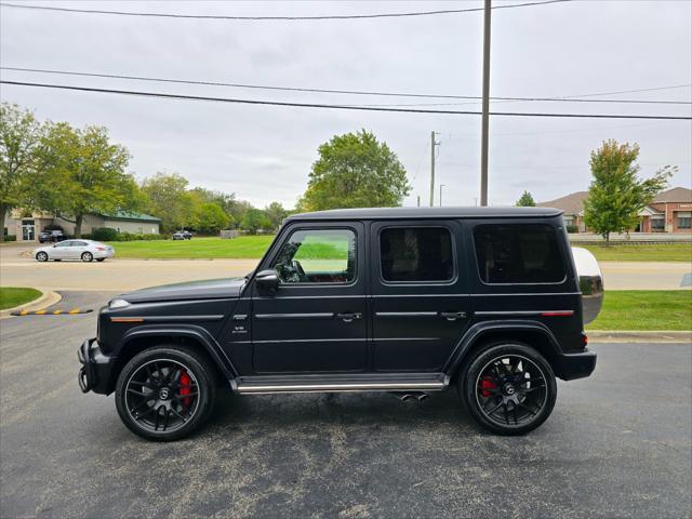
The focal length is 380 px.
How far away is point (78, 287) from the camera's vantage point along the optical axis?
12461mm

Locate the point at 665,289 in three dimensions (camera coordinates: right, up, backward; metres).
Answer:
(9.29, -0.86, -11.02)

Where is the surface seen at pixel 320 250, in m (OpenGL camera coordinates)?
(-0.23, 0.08, -3.44)

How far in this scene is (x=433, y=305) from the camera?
3211mm

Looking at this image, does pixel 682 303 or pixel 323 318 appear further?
pixel 682 303

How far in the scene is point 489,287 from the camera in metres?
3.24

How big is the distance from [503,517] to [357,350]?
149 cm

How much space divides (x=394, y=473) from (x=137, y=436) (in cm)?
217

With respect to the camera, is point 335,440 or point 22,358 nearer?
point 335,440

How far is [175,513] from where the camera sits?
2.36 meters

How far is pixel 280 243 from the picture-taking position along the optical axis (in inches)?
130

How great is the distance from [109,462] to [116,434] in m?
0.46

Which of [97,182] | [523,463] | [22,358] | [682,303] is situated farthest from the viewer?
[97,182]

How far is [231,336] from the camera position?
125 inches

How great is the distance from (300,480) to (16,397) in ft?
11.6

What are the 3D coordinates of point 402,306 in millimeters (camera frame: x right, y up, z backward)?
(480, -398, -3205)

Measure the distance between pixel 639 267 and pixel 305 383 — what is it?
20.2 metres

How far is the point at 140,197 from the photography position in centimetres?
5566

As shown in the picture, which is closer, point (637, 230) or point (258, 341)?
point (258, 341)

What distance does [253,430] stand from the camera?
3332mm

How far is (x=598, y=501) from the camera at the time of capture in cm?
244

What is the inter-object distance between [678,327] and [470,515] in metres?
6.66

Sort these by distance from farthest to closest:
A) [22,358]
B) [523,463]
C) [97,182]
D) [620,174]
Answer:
[97,182] > [620,174] > [22,358] > [523,463]
